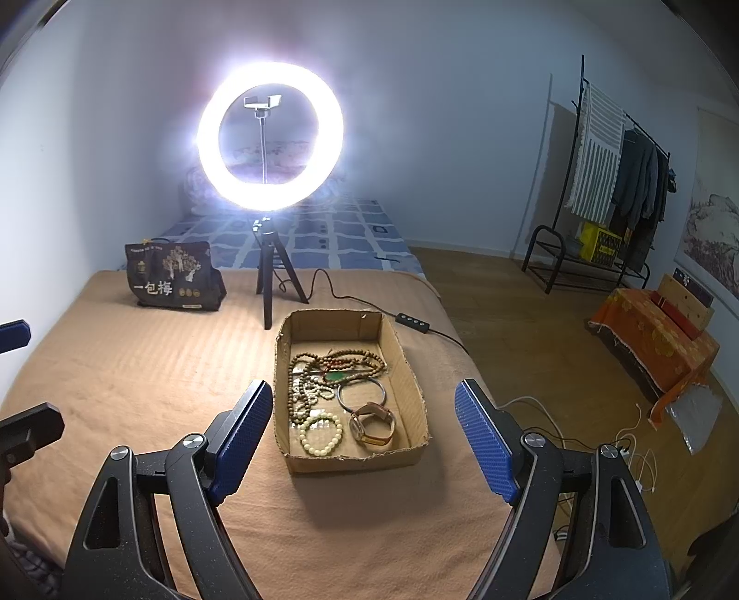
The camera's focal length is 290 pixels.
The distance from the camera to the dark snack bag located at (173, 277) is 19.5in.
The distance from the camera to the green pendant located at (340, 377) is 16.7in.
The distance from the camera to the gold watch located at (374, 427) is 13.9in.
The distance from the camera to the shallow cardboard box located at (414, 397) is 13.8in.
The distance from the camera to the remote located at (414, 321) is 22.1in.
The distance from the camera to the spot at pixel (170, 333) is 18.0in.
